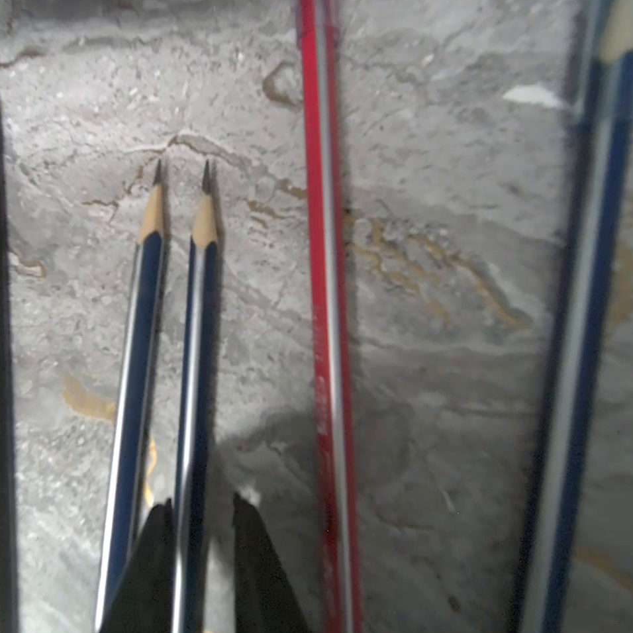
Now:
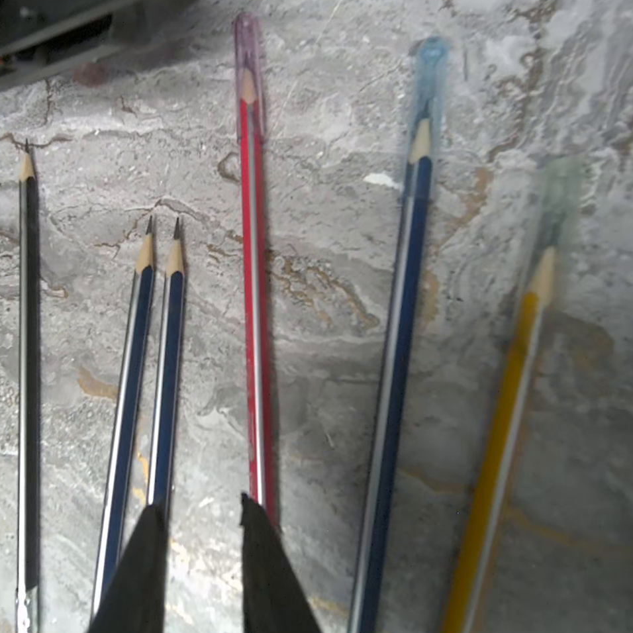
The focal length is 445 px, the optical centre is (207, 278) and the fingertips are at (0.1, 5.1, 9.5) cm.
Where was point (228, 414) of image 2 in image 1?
[285, 452]
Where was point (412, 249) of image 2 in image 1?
[607, 206]
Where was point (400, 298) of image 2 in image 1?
[587, 286]
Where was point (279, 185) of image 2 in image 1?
[360, 109]
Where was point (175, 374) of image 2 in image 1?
[205, 391]
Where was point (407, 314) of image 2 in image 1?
[596, 313]
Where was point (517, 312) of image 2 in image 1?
out of view
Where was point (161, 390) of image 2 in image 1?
[190, 415]
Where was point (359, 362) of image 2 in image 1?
[499, 384]
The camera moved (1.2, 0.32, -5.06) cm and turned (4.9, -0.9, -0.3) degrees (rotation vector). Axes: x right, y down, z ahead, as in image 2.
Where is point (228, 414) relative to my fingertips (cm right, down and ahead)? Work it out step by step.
In image 1: (285, 452)
Lens distortion: small
With the camera's turn undone = (285, 452) rotated by (-4.9, 0.9, 0.3) degrees = (294, 499)
Parallax in y = 499 − 414 = 85 px
Pixels from centre = 499 − 278 = 221 px
Depth = (focal length × move down − pixels from centre × move ahead) ÷ parallax = (445 × 0.32 − 221 × (-5.06)) ÷ 85 = (142.4 − (-1118.26)) ÷ 85 = 1260.66 ÷ 85 = 14.8 cm
Right of the camera ≈ 0.7 cm
Down from the camera ≈ 4.2 cm
Offset = (right, down, depth) − fingertips = (0.7, 4.2, 14.8) − (0.1, 5.1, 9.5) = (0.6, -0.9, 5.3) cm
Is that point where the fingertips would close? no
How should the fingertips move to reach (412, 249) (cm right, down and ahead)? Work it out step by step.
In image 1: (607, 206)
Lens distortion: small
With the camera's turn undone = (607, 206) rotated by (-4.9, 0.9, 0.3) degrees = (616, 246)
Parallax in x = 616 − 412 = 204 px
Pixels from centre = 616 − 207 = 409 px
Depth = (focal length × move right − pixels from centre × move ahead) ÷ parallax = (445 × 1.2 − 409 × (-5.06)) ÷ 204 = (534 − (-2069.54)) ÷ 204 = 2603.54 ÷ 204 = 12.8 cm
Right of the camera = (x − centre x) × depth ÷ focal length = (412 − 207) × 12.8 ÷ 445 = 5.9 cm
Down from the camera = (y − centre y) × depth ÷ focal length = (249 − 278) × 12.8 ÷ 445 = -0.8 cm
Offset = (right, down, depth) − fingertips = (5.9, -0.8, 12.8) − (0.1, 5.1, 9.5) = (5.8, -5.9, 3.3) cm
Is that point where the fingertips would close? no
